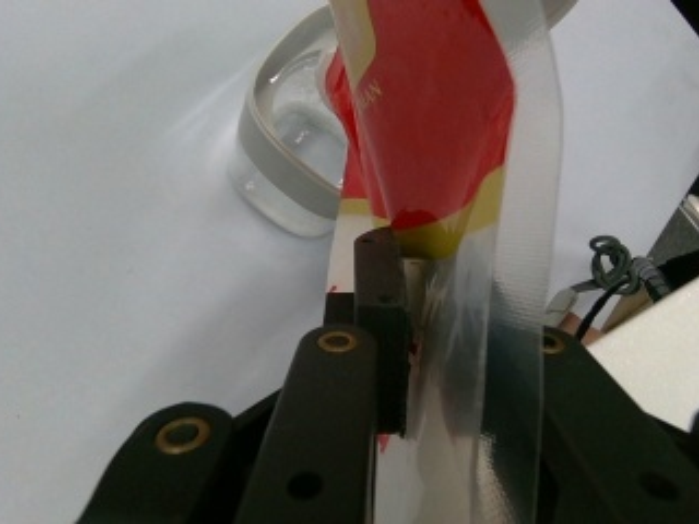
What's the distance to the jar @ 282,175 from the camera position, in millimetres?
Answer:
The camera is 195 millimetres from the jar @ 282,175.
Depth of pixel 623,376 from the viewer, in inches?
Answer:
Roughly 4.5 inches.
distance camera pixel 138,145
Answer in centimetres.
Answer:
26.0 centimetres.
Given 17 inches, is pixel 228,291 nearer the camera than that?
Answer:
yes
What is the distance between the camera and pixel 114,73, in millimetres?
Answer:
260 millimetres, roughly.
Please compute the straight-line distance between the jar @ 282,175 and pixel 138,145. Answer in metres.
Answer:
About 0.112 metres, straight-line.
